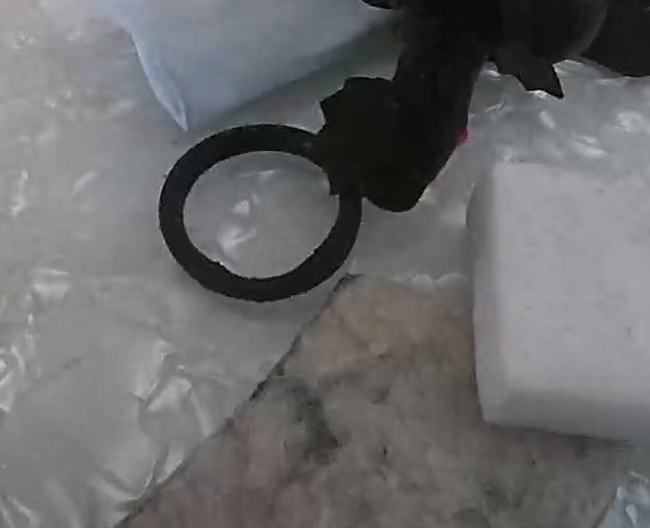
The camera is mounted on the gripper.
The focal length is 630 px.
Is point (384, 252) more distant from the camera than 4 cm?
yep
I want to know how far the folded light-blue cloth at (227, 21) is from the camera. No need to be exact. Answer in a sentence.
It's about 14 cm away.
How far is it from the folded light-blue cloth at (227, 21) over to point (7, 50)? No need to be exact. Tell me briefly.
Roughly 6 cm.
Answer this for the image: point (7, 50) closer to the camera than point (9, 359)?
nope
Estimate depth: point (410, 185). No need to be exact. Answer in a sentence.
Its depth is about 10 cm.
Calculate the distance from point (121, 344) to point (410, 185). No need to be exact. Answer in a sentence.
That's roughly 5 cm.
